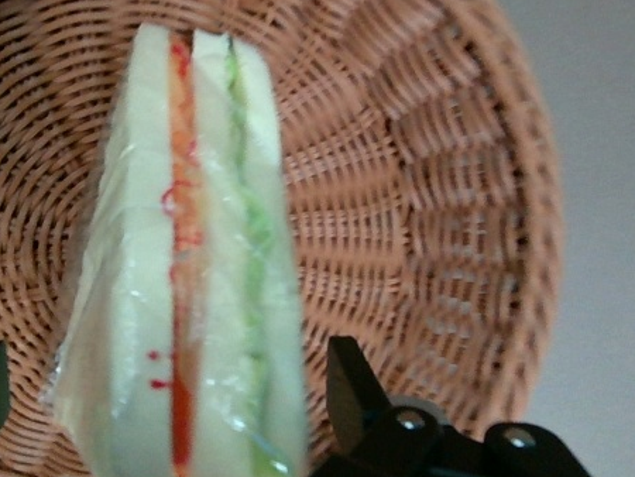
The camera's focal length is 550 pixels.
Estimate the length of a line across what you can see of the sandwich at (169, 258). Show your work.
Physical size ≈ 5.9 cm
Opposite edges: (81, 258), (294, 258)
Apparent size = 294 − 81 = 213 px
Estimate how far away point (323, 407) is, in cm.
22.8
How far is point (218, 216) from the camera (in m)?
0.144
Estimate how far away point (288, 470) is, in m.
0.119
